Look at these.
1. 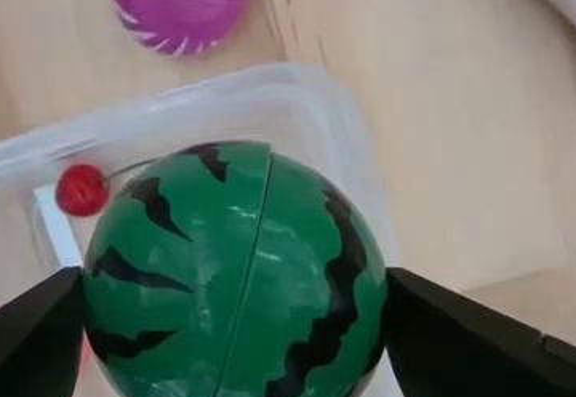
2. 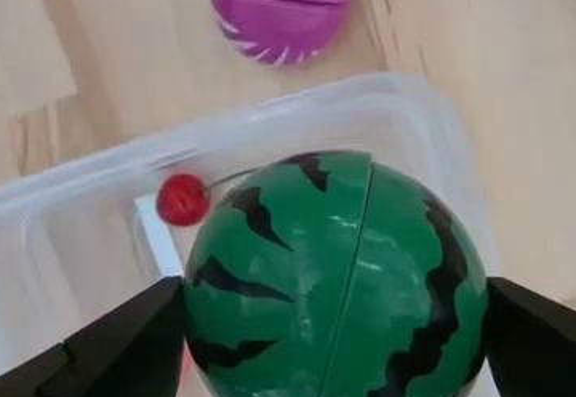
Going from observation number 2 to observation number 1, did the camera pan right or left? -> Right.
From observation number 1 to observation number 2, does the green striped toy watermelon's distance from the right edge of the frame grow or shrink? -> Shrink.
